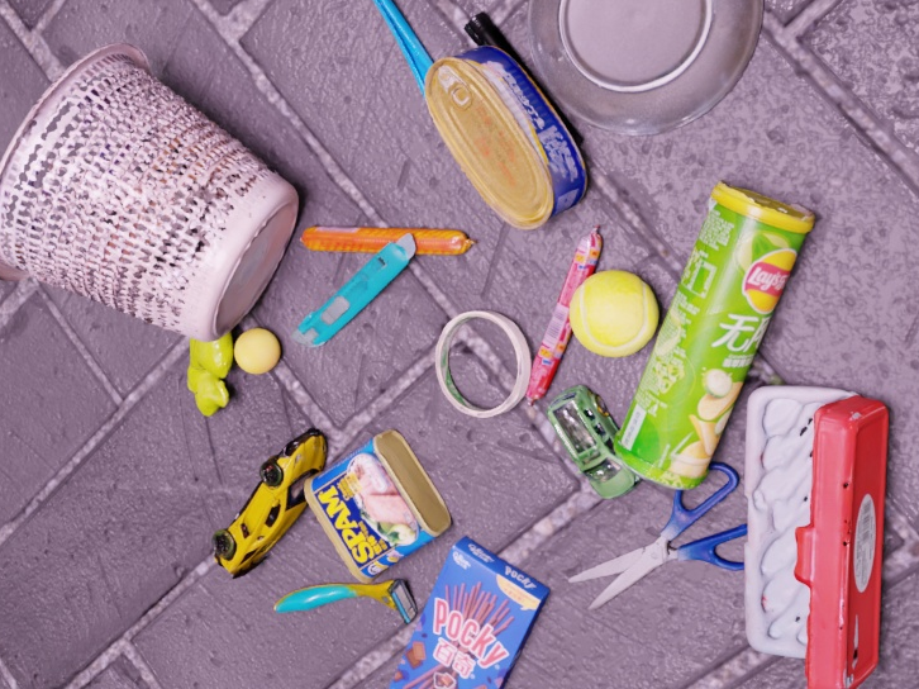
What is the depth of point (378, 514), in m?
0.950
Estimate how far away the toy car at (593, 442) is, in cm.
89.9
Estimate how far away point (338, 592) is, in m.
1.005
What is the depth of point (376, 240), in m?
0.962
